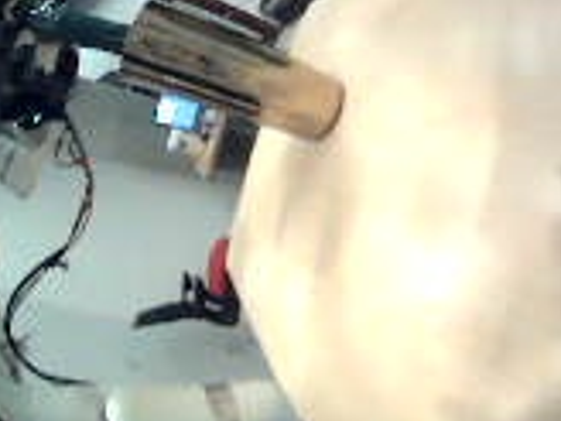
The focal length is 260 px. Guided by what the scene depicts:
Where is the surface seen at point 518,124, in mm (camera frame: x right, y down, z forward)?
(152, -57, 114)

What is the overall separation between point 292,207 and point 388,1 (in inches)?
13.74

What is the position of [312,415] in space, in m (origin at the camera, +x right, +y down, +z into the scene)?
(0.021, 0.269, 0.290)

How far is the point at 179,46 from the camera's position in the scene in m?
0.266

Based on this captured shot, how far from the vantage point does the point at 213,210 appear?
2929mm

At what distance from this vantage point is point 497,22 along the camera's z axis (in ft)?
0.408

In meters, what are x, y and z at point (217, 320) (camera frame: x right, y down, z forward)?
(-0.448, 0.715, 1.707)

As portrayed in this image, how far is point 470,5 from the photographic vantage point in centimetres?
14.9

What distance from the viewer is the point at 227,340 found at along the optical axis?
2.204 meters

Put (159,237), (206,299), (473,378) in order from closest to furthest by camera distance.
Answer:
(473,378) → (206,299) → (159,237)

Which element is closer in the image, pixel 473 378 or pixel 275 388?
pixel 473 378

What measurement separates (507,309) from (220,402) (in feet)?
1.519

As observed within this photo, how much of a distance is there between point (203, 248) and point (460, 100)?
9.118 feet

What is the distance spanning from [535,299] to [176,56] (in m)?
0.393

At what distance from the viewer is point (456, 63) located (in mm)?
163

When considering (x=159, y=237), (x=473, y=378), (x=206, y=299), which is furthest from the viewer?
(x=159, y=237)

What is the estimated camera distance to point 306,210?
375mm

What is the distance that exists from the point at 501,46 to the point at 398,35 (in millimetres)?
147

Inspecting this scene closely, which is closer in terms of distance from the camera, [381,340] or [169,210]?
[381,340]

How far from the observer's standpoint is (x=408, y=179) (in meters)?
0.200

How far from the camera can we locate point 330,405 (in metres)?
0.261

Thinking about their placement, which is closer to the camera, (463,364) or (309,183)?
(463,364)

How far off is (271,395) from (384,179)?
39.2 centimetres
